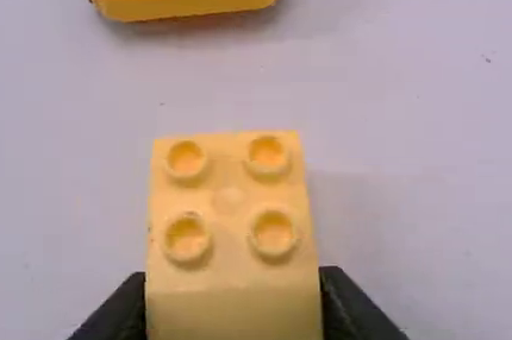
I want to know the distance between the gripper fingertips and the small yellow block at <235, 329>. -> around 1.5 centimetres
